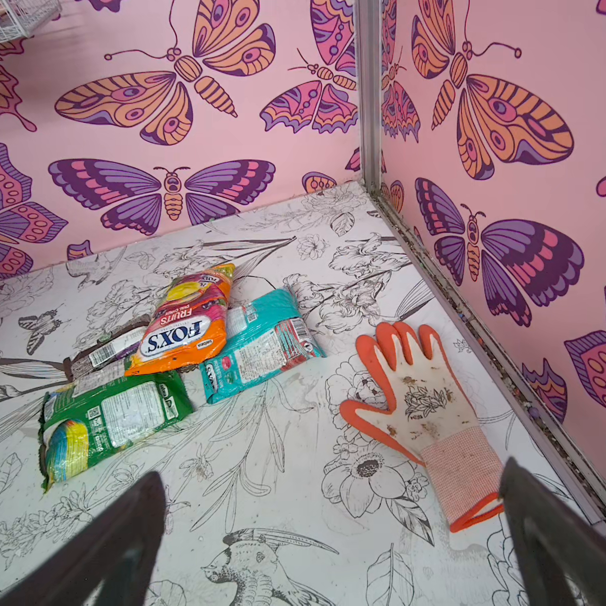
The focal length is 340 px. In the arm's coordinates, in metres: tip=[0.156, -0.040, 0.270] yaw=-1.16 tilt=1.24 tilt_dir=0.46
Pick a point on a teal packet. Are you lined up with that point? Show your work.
Teal packet: pixel (268, 337)
Spot straight below the gripper: (375, 594)
Error right in the picture ≈ -0.111 m
Error up in the picture ≈ 0.238 m
Picture right, in the arm's axes = (cos(yaw), sin(yaw)) = (cos(-1.16), sin(-1.16)) = (0.399, -0.917)
Picture up, in the arm's axes = (-sin(yaw), cos(yaw)) = (0.917, 0.399)
Move = error right × picture right + error up × picture up = -0.111 × (0.399, -0.917) + 0.238 × (0.917, 0.399) = (0.174, 0.197) m
New position = tip + move = (0.156, -0.040) + (0.174, 0.197) = (0.330, 0.157) m
Distance to move = √(0.174² + 0.197²) = 0.263 m
Lined up (within 0.02 m)? 0.263 ≥ 0.02, so no
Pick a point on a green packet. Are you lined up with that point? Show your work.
Green packet: pixel (107, 409)
Spot straight below the gripper: (375, 594)
Error right in the picture ≈ -0.296 m
Error up in the picture ≈ 0.162 m
Picture right, in the arm's axes = (cos(yaw), sin(yaw)) = (cos(-1.16), sin(-1.16)) = (0.399, -0.917)
Picture up, in the arm's axes = (-sin(yaw), cos(yaw)) = (0.917, 0.399)
Move = error right × picture right + error up × picture up = -0.296 × (0.399, -0.917) + 0.162 × (0.917, 0.399) = (0.030, 0.336) m
New position = tip + move = (0.156, -0.040) + (0.030, 0.336) = (0.186, 0.296) m
Distance to move = √(0.030² + 0.336²) = 0.337 m
Lined up (within 0.02 m)? 0.337 ≥ 0.02, so no
